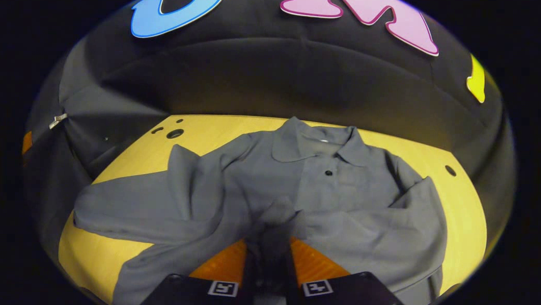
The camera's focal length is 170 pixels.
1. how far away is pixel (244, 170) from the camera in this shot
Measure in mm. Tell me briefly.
Pixel (244, 170) sits 289 mm from the camera.
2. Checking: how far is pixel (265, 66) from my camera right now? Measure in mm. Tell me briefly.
From the lens, pixel (265, 66) is about 320 mm away.
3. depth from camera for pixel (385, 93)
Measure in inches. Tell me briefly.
Looking through the camera, pixel (385, 93) is about 12.3 in away.
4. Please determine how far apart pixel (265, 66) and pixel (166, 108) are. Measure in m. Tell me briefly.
The distance separating pixel (265, 66) and pixel (166, 108) is roughly 0.369 m.
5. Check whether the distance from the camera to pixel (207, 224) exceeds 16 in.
no
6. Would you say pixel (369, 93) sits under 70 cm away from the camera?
yes
